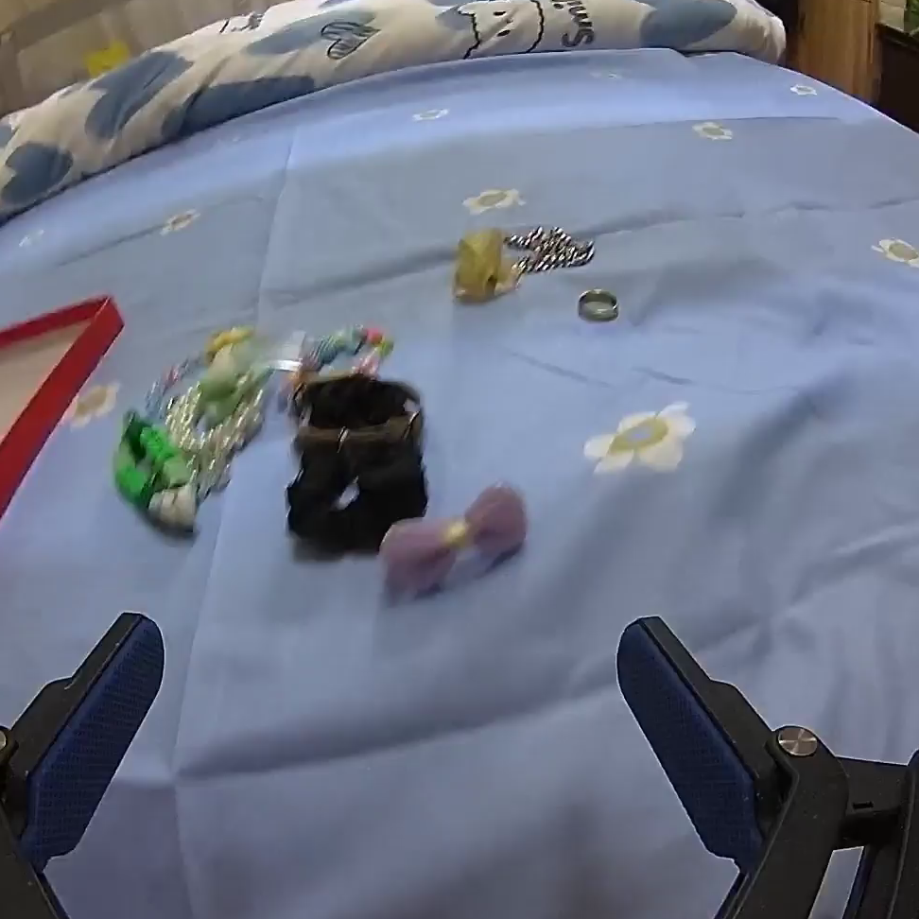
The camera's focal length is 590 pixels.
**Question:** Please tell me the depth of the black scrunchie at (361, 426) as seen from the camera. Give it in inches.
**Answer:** I'd estimate 9.7 inches.

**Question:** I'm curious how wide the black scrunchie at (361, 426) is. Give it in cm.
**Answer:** 4.9 centimeters

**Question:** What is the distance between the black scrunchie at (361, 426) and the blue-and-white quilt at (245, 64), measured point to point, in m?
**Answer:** I'd say 0.859 meters.

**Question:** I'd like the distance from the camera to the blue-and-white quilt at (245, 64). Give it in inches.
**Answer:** The camera is 30.9 inches from the blue-and-white quilt at (245, 64).

